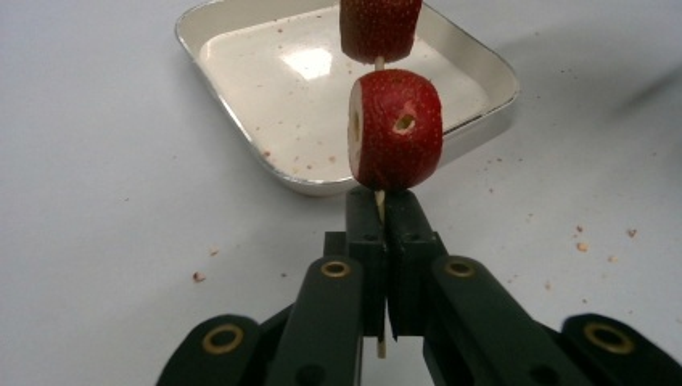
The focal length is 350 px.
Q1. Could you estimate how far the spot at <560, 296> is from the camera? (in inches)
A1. 5

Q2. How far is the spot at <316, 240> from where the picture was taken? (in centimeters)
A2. 14

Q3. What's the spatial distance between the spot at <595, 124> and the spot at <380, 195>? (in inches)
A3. 7

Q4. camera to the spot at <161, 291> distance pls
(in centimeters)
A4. 12

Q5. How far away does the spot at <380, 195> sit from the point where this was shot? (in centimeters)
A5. 9

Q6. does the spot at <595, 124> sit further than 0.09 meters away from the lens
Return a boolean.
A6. True

